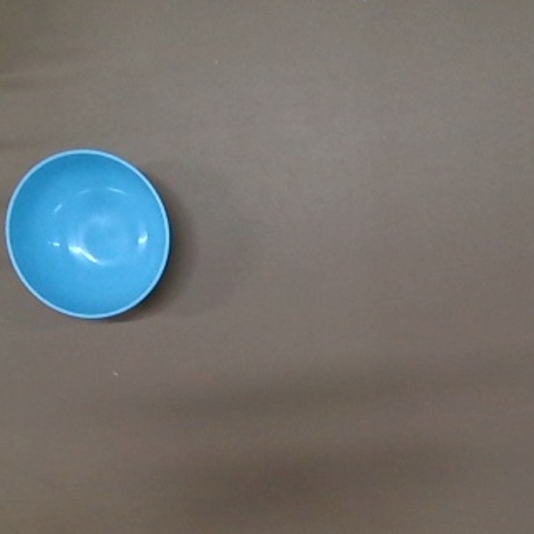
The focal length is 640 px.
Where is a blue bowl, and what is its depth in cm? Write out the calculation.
Pixel: (88, 236)
Opposite edges: (87, 150), (87, 317)
Size in the image = 317 - 150 = 167 px
True size ~ 13.7 cm
Depth = focal length * true size / size in the image = 640 * 13.7 / 167 = 52.5 cm
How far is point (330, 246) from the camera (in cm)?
56.5
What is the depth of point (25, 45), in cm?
54.2
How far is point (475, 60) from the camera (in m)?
0.53
